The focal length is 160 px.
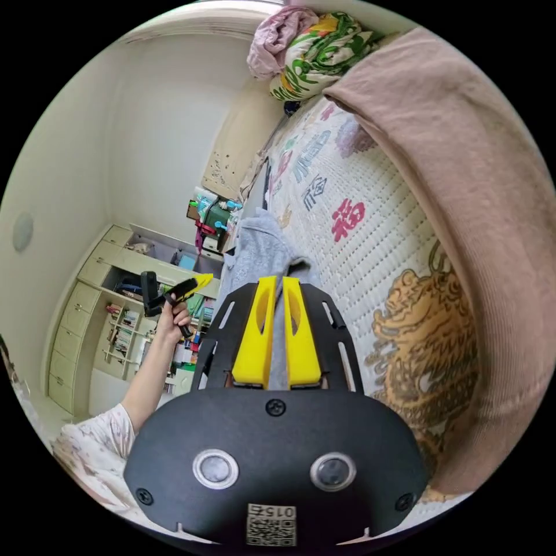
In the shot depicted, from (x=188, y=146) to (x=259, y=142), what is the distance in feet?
4.059

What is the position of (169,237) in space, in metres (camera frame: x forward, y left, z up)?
(3.290, 2.466, 1.075)

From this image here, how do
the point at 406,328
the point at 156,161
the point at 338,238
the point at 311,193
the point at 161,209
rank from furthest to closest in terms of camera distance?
the point at 161,209 → the point at 156,161 → the point at 311,193 → the point at 338,238 → the point at 406,328

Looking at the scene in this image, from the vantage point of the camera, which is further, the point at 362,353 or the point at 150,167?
the point at 150,167

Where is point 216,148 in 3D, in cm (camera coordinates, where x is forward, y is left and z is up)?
(203.6, 94.0, 218.6)

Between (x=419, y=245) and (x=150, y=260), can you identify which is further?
(x=150, y=260)

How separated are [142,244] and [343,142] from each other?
4631 mm

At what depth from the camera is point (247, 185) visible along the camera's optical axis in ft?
6.746

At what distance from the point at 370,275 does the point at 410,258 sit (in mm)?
55

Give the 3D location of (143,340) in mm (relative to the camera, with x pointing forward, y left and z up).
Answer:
(2812, 2926, -1284)

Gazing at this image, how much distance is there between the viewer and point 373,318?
169 millimetres

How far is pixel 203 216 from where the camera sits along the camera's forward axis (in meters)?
2.631

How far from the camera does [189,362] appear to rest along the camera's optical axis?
2.982 meters

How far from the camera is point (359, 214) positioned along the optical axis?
8.84 inches

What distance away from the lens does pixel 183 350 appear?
3.048 meters

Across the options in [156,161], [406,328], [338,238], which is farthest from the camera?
[156,161]

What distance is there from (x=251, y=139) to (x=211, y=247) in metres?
2.085

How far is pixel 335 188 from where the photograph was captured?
29.8 cm

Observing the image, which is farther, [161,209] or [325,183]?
[161,209]

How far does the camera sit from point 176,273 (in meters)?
3.366

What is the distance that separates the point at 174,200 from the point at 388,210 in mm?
3740

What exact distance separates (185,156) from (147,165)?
0.870 m

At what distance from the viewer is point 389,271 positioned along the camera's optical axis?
16.3cm
